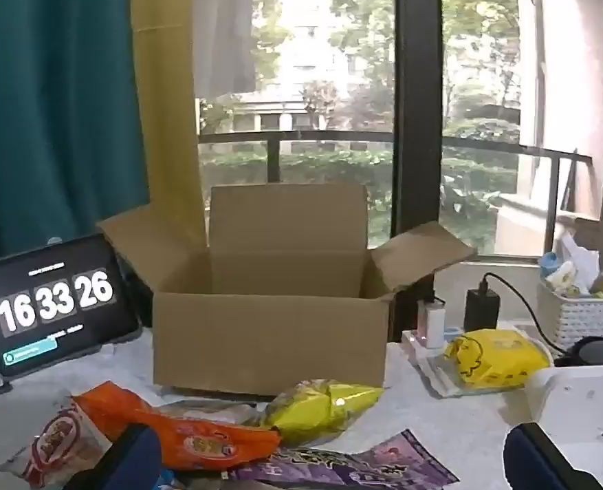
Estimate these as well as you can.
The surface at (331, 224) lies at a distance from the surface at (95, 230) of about 0.394m.
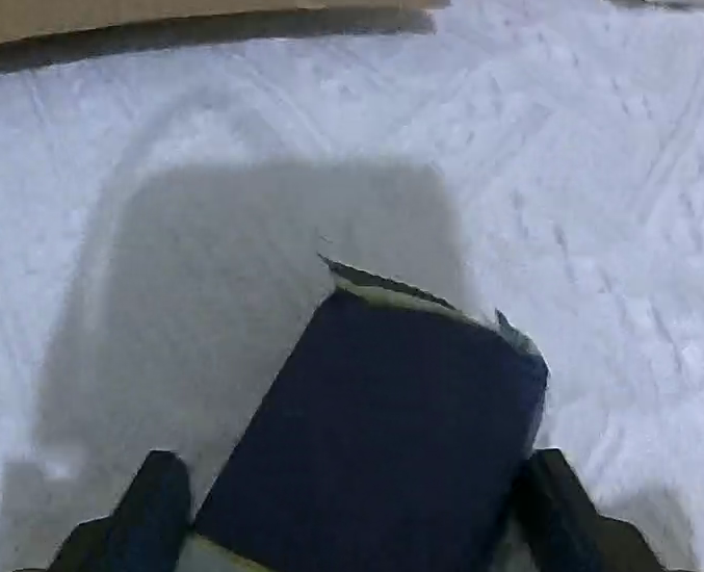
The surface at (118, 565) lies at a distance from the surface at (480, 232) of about 0.119m.
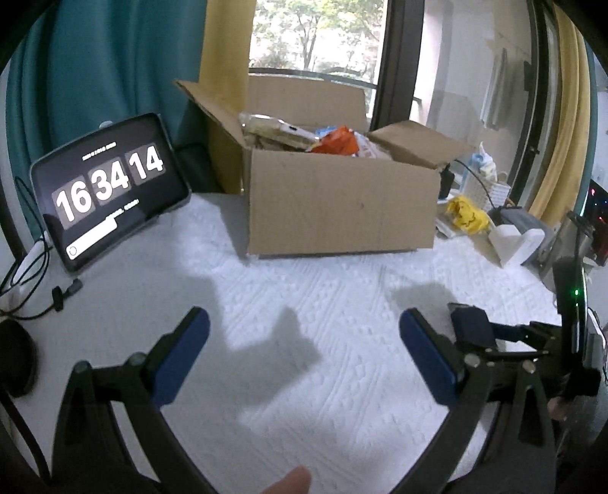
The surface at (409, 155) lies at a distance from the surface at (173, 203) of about 0.406m.
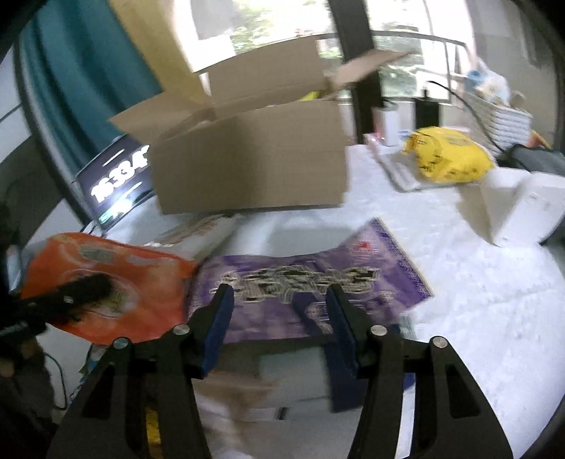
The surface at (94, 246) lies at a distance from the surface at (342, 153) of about 0.246m.
